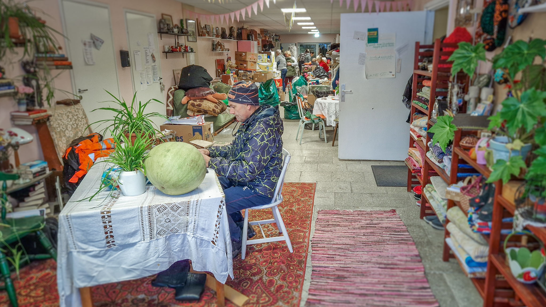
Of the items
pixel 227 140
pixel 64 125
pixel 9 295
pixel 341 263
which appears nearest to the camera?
pixel 9 295

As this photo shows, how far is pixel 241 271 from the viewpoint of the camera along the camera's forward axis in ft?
8.29

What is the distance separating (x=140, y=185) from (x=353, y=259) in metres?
1.54

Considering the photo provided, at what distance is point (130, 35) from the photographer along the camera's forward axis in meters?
3.92

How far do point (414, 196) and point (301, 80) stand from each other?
172 inches

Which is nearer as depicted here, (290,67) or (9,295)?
(9,295)

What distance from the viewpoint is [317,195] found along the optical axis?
12.6 ft

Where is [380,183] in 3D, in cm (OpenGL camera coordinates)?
(118, -33, -407)

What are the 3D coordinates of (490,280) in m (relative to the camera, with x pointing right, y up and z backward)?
(1.15, -0.67, -1.96)

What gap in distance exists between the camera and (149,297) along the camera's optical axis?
226 centimetres

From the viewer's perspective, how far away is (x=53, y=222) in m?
1.84

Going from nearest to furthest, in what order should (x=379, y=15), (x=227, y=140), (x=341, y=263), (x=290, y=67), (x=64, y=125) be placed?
(x=64, y=125) < (x=341, y=263) < (x=379, y=15) < (x=227, y=140) < (x=290, y=67)

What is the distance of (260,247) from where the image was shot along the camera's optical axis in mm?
2830

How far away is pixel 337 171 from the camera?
458 cm

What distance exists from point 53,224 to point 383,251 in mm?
2115

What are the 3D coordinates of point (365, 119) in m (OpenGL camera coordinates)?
(1.17, 0.44, -4.70)

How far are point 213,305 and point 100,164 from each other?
115cm

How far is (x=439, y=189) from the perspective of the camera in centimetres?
275

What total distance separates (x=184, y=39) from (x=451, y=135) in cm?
463

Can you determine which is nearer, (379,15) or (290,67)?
(379,15)

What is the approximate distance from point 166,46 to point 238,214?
3365mm

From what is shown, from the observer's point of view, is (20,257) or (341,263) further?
(341,263)

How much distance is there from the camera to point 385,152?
480cm
